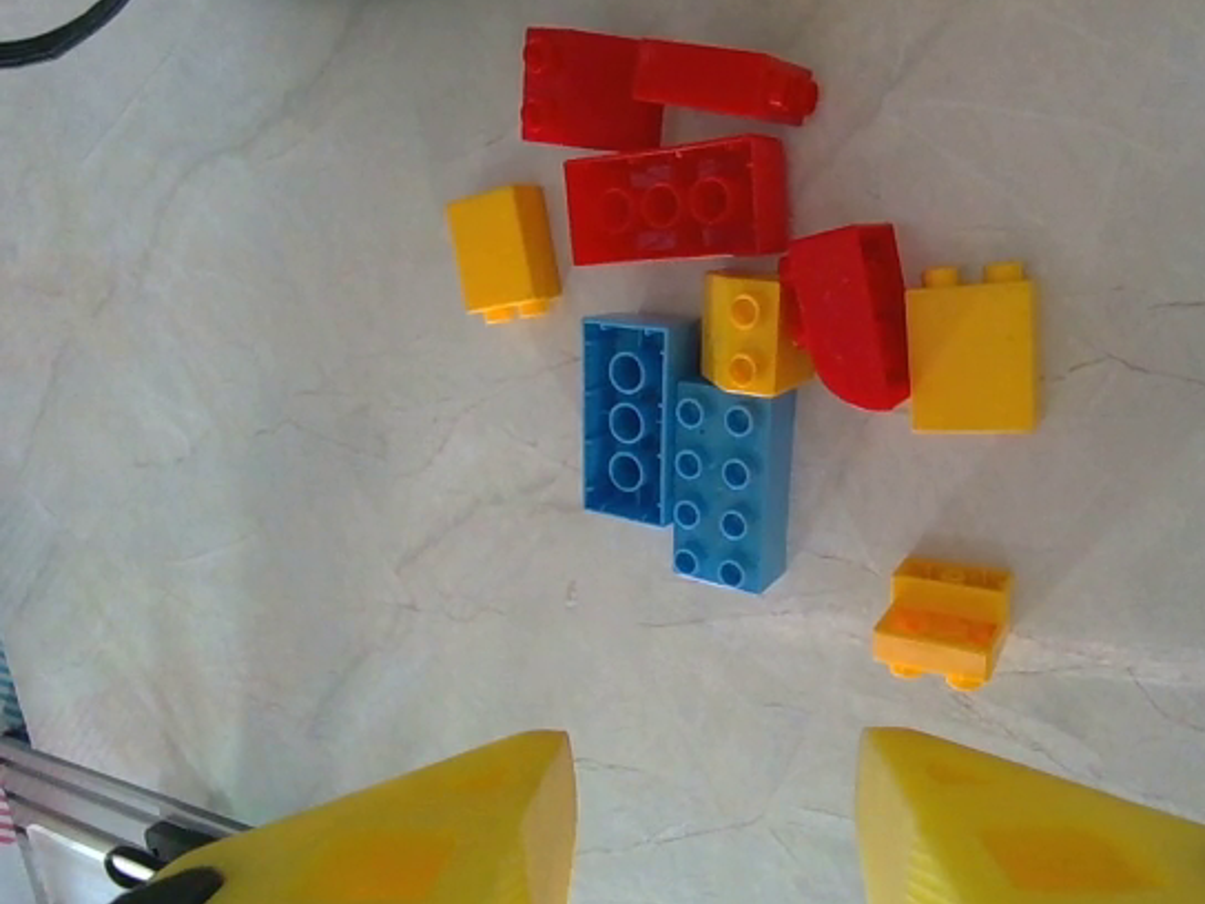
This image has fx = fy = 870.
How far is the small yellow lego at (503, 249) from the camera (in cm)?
28.3
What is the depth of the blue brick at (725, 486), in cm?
26.9
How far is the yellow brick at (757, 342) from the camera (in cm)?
23.2
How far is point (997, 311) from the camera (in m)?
0.218
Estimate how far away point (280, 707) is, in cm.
44.7
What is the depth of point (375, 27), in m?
0.313
